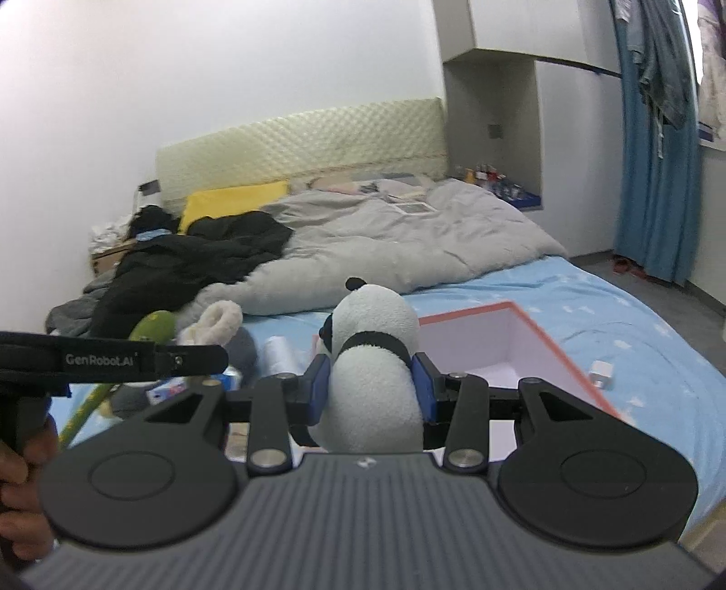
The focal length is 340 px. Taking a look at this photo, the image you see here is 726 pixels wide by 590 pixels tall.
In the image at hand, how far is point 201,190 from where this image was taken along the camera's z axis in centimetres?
182.3

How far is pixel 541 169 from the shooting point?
1.633 m

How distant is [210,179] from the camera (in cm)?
181.4

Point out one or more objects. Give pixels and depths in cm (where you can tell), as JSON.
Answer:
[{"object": "panda plush", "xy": [372, 359], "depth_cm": 11.8}, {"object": "small white cube", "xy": [601, 375], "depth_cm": 42.3}, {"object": "grey duvet", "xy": [409, 241]}]

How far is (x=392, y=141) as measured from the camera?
1855mm

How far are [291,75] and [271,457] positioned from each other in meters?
2.137

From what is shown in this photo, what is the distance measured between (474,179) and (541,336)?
169.6 cm

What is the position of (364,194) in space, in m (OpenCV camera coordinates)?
(-0.018, -0.337, 1.278)

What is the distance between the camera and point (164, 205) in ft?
5.998

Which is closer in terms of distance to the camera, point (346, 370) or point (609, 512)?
point (609, 512)

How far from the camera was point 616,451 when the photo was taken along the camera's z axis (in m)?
0.048

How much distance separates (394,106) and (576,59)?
1.152 m

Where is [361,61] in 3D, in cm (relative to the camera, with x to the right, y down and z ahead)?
(-4.7, -132.1, 172.9)

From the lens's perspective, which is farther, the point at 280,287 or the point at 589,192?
the point at 589,192

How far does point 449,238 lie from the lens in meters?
0.935

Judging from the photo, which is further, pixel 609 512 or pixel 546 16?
pixel 546 16

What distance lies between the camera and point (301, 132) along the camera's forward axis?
5.889 feet

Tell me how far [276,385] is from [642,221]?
2.405 meters
